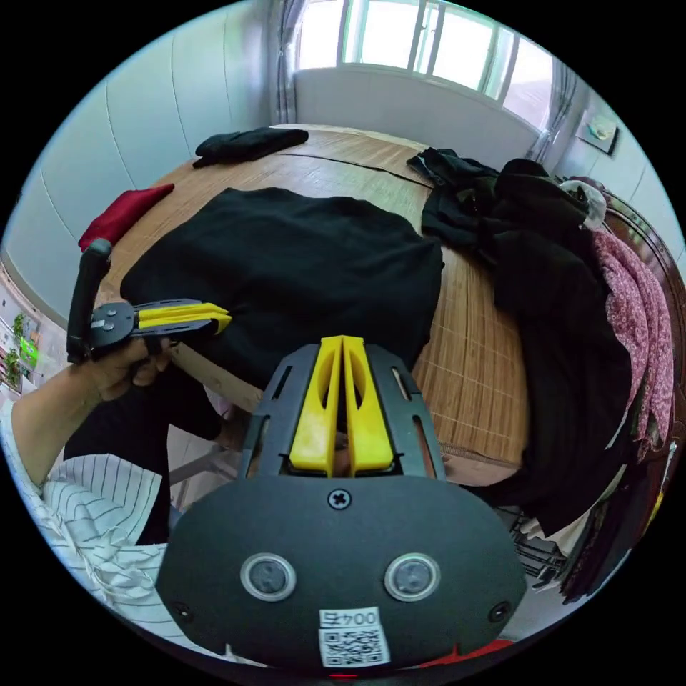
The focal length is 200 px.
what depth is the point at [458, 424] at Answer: 0.255 m.
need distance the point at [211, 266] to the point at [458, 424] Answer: 0.498 m.
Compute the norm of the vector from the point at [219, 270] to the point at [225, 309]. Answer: 0.085 m.
